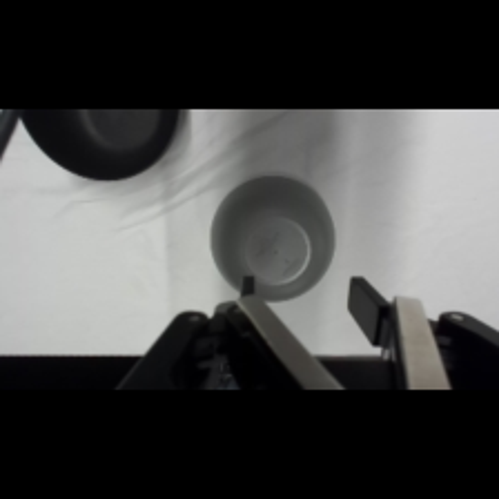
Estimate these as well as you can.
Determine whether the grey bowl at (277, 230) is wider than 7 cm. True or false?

True

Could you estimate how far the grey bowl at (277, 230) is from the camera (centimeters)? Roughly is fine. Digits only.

34

